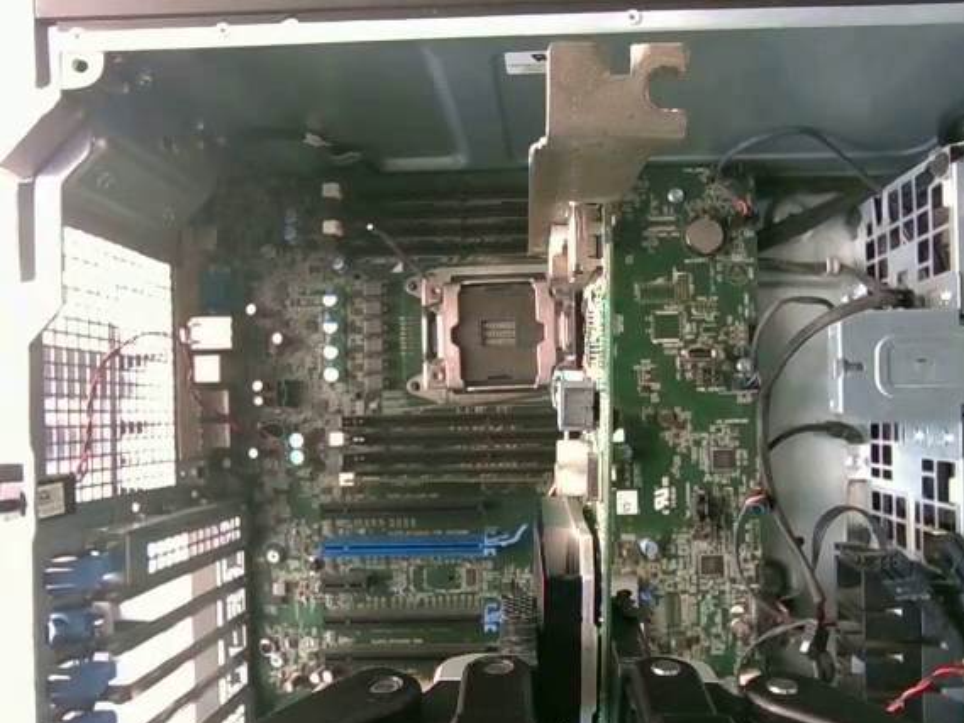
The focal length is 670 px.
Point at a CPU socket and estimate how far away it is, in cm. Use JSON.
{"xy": [498, 331], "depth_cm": 36.8}
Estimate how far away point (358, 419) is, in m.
0.36
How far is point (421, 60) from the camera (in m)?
0.25
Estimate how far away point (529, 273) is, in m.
0.37
